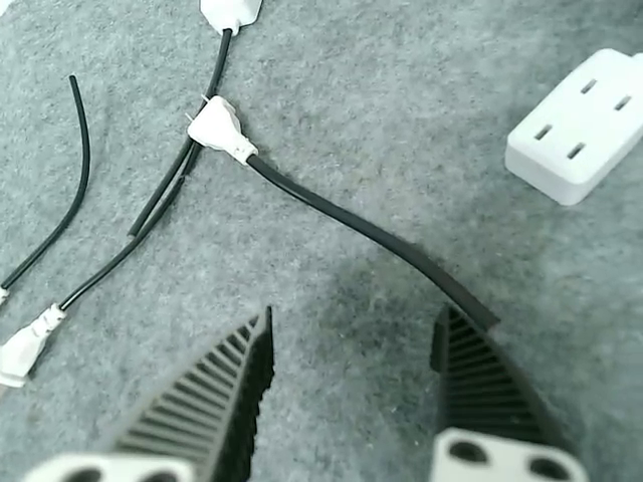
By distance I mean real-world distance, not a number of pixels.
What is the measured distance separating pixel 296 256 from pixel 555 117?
9.4cm

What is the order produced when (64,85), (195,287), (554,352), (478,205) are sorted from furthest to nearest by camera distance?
(64,85)
(195,287)
(478,205)
(554,352)

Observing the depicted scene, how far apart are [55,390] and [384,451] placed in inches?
5.27

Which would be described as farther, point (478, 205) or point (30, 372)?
point (30, 372)

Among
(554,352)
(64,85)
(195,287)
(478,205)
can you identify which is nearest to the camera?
(554,352)

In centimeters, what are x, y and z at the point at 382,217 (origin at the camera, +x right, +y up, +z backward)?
(2.2, 0.9, -16.0)

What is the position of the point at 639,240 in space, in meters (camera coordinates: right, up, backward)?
(0.093, 0.001, -0.133)

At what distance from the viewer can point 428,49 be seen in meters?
0.176

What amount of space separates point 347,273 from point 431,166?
1.91 inches

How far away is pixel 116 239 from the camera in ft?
0.656

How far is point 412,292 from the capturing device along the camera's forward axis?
0.486 feet

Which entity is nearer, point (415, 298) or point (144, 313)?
point (415, 298)

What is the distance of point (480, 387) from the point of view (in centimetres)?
9.2

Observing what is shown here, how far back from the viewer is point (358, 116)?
0.581 feet

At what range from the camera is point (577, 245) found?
13.7cm

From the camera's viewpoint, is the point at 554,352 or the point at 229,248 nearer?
the point at 554,352

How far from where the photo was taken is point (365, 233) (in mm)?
157

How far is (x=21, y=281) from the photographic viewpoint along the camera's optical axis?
0.210 metres

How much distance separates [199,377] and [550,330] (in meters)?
0.099

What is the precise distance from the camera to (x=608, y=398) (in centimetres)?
12.3

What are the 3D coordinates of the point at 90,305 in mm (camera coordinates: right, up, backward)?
(-96, -27, -192)

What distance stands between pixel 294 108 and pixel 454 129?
66 mm

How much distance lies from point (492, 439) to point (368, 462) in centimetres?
7.2
